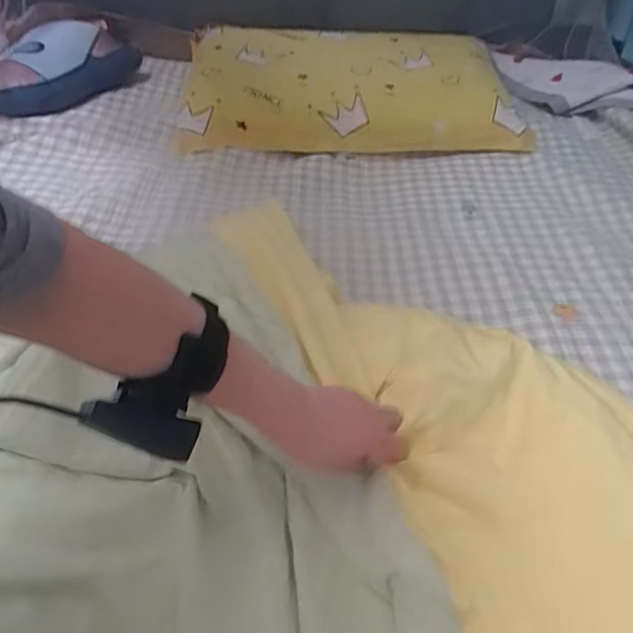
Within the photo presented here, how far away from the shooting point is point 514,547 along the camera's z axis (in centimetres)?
48.9

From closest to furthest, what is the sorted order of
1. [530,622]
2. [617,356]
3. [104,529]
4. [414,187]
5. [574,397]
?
1. [530,622]
2. [104,529]
3. [574,397]
4. [617,356]
5. [414,187]

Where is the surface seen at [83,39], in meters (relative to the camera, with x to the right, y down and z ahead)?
(-0.406, -0.483, 1.017)

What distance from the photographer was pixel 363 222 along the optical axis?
894 mm

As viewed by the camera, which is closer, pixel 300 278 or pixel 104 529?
pixel 104 529

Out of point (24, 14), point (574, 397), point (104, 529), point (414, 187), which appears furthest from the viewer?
point (24, 14)

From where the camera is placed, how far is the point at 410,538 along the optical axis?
0.459 metres

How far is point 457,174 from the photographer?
3.105 feet

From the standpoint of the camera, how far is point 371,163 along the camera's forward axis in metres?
0.989

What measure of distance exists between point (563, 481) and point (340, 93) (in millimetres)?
802

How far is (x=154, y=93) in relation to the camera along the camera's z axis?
109.6 centimetres

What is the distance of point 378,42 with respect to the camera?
105.5 centimetres

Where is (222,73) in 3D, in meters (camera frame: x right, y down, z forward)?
(-0.168, -0.438, 1.035)

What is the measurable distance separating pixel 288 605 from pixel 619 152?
925 millimetres

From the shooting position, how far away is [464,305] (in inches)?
28.59

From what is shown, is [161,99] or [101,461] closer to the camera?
[101,461]

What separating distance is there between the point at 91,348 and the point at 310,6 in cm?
95.1

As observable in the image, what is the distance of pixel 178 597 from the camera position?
45.4 cm

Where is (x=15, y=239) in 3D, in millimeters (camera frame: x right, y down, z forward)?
(-138, -35, 265)

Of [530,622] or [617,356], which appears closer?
[530,622]

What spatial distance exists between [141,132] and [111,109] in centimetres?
9.1

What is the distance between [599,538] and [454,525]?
0.409 ft

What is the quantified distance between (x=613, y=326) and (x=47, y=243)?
2.100 ft
